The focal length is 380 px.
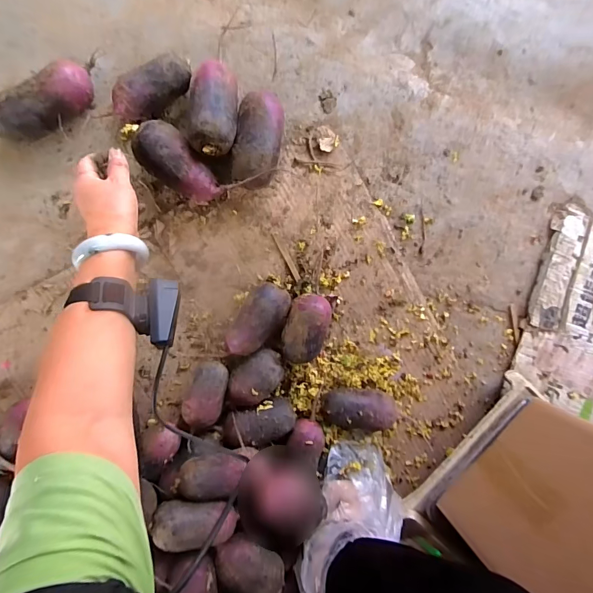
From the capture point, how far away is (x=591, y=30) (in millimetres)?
606

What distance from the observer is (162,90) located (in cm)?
49.3

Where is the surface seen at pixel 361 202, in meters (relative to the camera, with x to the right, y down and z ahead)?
(0.097, -0.141, 0.573)

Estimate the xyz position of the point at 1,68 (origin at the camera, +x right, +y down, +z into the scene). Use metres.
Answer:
(-0.392, -0.303, 0.509)

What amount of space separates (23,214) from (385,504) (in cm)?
64.9

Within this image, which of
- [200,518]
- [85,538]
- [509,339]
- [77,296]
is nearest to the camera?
[85,538]

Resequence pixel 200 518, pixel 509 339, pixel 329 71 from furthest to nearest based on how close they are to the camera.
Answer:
pixel 509 339 → pixel 329 71 → pixel 200 518

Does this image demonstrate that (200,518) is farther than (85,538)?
Yes

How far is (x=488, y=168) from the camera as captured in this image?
603mm

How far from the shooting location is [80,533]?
21.0cm

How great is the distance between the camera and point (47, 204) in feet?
1.719

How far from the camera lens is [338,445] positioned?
0.569 m

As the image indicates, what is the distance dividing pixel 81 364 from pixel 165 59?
39.6 cm

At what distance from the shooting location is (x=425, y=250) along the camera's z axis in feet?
1.953

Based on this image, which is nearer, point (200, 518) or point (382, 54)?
point (200, 518)

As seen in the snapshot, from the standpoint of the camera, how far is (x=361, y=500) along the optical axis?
0.544 metres

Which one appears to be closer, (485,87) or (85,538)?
(85,538)

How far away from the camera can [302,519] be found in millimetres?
510

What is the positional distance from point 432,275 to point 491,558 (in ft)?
1.213

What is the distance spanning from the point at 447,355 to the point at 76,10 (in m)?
0.720

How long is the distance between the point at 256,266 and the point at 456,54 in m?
0.448

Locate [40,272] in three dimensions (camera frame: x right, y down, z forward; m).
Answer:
(-0.358, -0.034, 0.535)

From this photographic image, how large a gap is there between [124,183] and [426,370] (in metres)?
0.500
